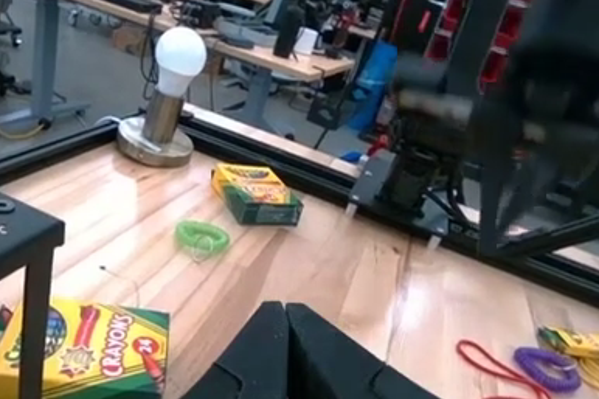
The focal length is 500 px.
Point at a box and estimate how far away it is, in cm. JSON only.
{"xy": [261, 201], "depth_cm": 53.6}
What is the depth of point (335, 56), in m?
2.152
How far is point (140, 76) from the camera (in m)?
3.747
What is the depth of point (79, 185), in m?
0.524
